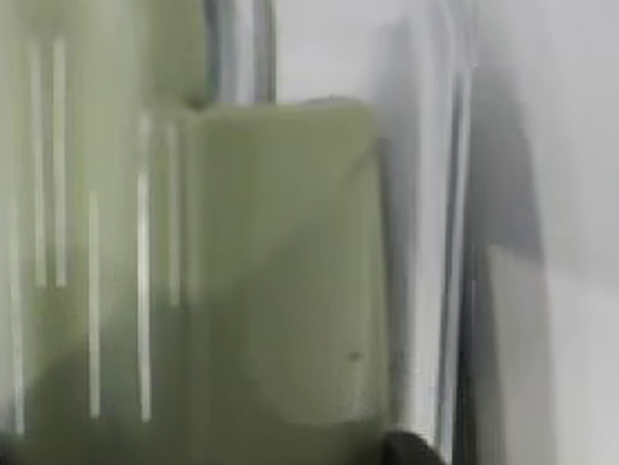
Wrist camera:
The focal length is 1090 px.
Operator: Of the spot at (308,388) and the spot at (568,274), which lies nearer to the camera?
Robot: The spot at (308,388).
Operator: What's the depth to the spot at (214,281)?
Robot: About 3.4 inches.
Operator: Using depth, how far is the spot at (27,357) from the spot at (308,388)?
Robot: About 1.0 inches.
Operator: Estimate the distance from the camera to the spot at (506,357).
Robot: About 10.3 inches.
Operator: How much distance lies between the spot at (214,281) and the spot at (506,357), point to point?
Robot: About 7.3 inches.
Operator: Quick one: depth of the spot at (27,357)?
Robot: About 3.7 inches.
